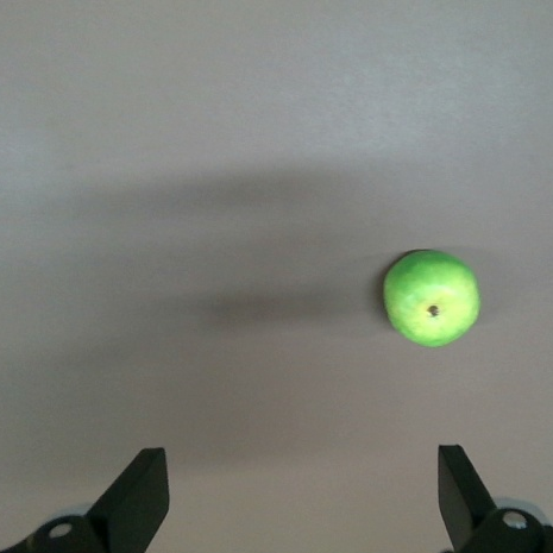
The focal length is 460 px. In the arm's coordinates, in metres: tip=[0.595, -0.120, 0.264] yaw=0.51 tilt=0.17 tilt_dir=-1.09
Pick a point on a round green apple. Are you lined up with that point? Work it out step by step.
Round green apple: pixel (432, 300)
Where the gripper would land: (319, 270)
Gap right in the picture ~ 0.091 m
Gap up in the picture ~ -0.010 m
Picture right, in the arm's axes = (cos(yaw), sin(yaw)) = (cos(0.51), sin(0.51)) = (0.873, 0.488)
Picture up, in the arm's axes = (-sin(yaw), cos(yaw)) = (-0.488, 0.873)
Move = gap right * picture right + gap up * picture up = 0.091 * (0.873, 0.488) + (-0.010) * (-0.488, 0.873) = (0.084, 0.036) m
Target = tip + move = (0.595, -0.120) + (0.084, 0.036) = (0.679, -0.084) m
Distance to move = sqrt(0.084**2 + 0.036**2) = 0.091 m
Lined up (within 0.02 m)? 0.091 >= 0.02, so no
